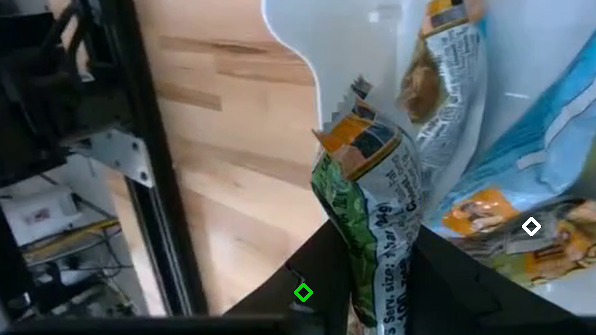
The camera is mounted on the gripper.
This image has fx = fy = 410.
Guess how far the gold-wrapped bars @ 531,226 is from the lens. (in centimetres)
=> ~15.5 centimeters
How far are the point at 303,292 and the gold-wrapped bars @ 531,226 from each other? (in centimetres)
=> ~13.0 centimeters
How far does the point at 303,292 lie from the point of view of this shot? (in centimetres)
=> ~6.5 centimeters
